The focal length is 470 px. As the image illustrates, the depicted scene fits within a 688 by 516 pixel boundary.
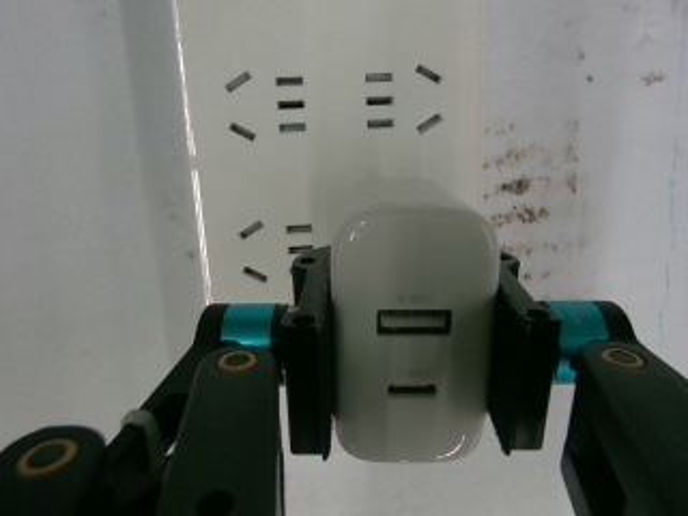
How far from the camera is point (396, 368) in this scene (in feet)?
0.29

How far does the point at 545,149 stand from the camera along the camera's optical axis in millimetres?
166

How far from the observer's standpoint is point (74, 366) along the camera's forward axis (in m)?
0.18

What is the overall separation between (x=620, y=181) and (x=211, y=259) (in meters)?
0.15

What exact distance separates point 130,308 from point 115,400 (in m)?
0.04

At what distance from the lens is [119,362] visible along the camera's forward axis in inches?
6.93

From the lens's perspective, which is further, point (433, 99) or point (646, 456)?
point (433, 99)

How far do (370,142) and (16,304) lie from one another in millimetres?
141

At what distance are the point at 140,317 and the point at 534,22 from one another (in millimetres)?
174

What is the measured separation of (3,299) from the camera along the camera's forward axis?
170 millimetres

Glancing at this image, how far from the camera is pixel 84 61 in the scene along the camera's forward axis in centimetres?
15.5

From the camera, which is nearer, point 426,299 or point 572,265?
point 426,299

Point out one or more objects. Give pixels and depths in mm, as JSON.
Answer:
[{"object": "white USB charger", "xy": [413, 349], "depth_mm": 86}]

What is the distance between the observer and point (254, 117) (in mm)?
133

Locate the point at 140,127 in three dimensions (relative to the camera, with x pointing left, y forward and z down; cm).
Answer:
(6.9, 16.0, -4.4)

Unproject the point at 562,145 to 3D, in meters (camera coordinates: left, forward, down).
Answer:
(-0.078, 0.166, -0.041)

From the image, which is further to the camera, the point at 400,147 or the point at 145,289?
the point at 145,289

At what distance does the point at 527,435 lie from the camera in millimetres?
81
